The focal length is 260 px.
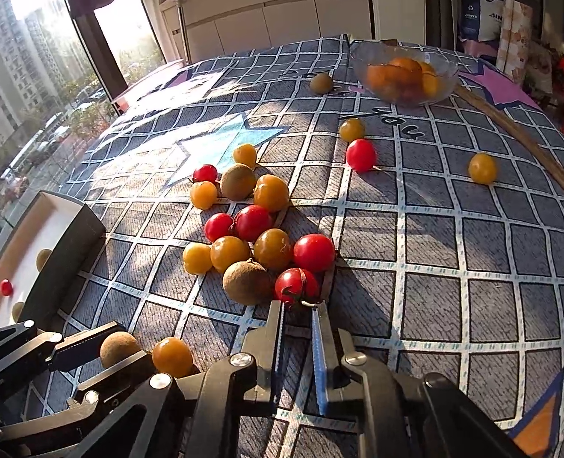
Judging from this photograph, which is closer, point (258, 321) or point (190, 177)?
point (258, 321)

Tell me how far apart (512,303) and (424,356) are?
66 millimetres

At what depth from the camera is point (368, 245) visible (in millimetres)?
146

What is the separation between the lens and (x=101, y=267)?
0.606ft

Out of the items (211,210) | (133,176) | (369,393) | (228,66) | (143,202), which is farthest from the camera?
(228,66)

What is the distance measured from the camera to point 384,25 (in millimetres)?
982

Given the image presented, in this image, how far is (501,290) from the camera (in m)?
0.108

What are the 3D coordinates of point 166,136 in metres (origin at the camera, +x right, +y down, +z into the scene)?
(-0.149, -0.119, 0.301)

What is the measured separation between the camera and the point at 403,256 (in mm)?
137

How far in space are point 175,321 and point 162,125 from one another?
293mm

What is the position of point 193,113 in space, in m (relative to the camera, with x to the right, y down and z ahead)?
(-0.122, -0.158, 0.321)

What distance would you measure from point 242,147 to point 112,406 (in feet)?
0.655

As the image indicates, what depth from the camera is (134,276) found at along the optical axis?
0.551 ft

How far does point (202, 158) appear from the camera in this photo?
0.244m

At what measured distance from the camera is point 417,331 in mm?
111

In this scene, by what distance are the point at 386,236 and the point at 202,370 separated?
0.428 ft

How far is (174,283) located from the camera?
0.160 m

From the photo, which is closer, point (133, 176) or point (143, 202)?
point (143, 202)

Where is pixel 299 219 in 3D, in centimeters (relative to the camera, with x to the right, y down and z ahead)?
(1.1, -0.6, 17.0)

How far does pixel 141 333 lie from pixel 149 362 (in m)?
0.033

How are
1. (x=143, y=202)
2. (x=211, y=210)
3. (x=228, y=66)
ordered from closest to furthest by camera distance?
(x=211, y=210), (x=143, y=202), (x=228, y=66)

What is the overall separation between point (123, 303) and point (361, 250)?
0.164m
